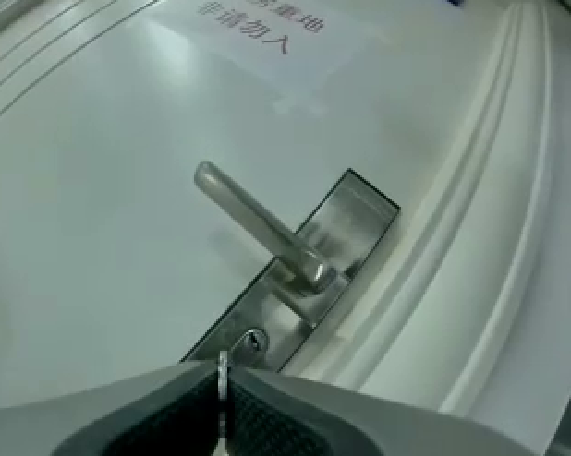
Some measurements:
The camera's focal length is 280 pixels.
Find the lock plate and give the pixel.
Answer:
(364, 202)
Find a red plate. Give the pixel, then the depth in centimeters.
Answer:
I can't spot any red plate.
